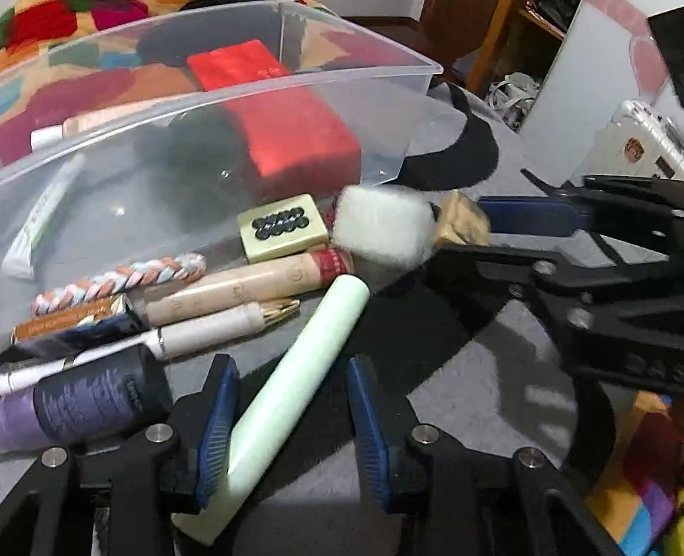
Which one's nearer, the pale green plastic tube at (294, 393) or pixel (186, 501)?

pixel (186, 501)

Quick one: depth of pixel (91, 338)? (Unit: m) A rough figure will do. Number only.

0.10

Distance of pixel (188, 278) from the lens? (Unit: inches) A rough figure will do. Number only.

5

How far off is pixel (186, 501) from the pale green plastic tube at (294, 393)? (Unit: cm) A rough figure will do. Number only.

5

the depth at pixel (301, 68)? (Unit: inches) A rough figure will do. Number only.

9

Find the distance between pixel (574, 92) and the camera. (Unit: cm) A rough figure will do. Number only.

97

